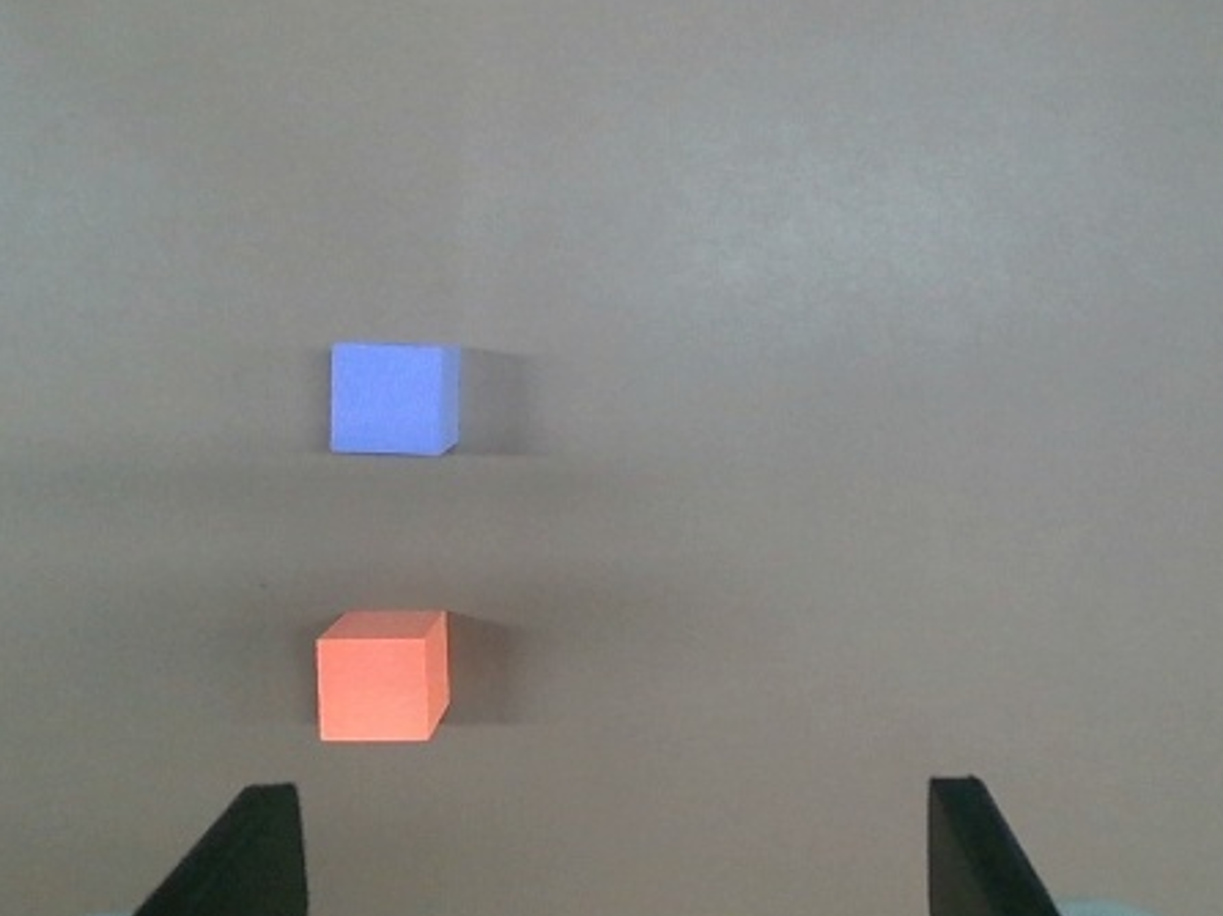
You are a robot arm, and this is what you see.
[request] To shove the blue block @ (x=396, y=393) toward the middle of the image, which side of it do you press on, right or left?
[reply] left
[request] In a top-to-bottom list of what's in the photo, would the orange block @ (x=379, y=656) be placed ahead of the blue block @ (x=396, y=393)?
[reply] no
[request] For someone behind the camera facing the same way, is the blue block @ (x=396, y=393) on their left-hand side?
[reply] yes
